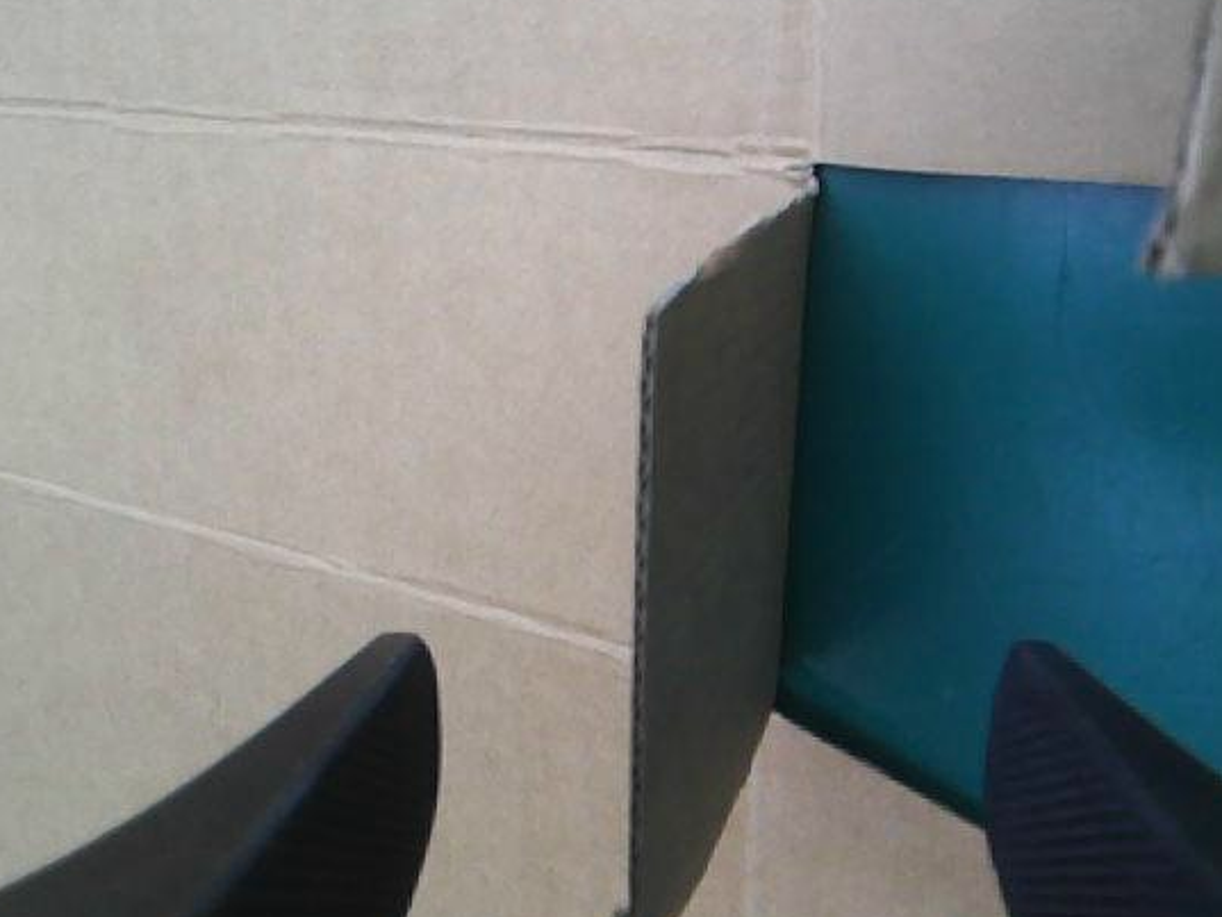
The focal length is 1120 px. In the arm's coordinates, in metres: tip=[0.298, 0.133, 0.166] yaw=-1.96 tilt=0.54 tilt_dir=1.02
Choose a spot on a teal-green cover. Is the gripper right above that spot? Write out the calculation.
Teal-green cover: pixel (1084, 453)
Spot straight below the gripper: (954, 502)
Offset right in the picture: about 0.019 m
Offset up in the picture: about 0.011 m
Picture right, in the arm's axes = (cos(yaw), sin(yaw)) = (cos(-1.96), sin(-1.96)) = (-0.379, -0.925)
Picture up, in the arm's axes = (-sin(yaw), cos(yaw)) = (0.925, -0.379)
Move = offset right * picture right + offset up * picture up = 0.019 * (-0.379, -0.925) + 0.011 * (0.925, -0.379) = (0.003, -0.022) m
Target = tip + move = (0.298, 0.133) + (0.003, -0.022) = (0.301, 0.111) m
Length of the move = sqrt(0.003^2 + (-0.022)^2) = 0.022 m
Lined up (within 0.02 m)? 0.022 >= 0.02, so no
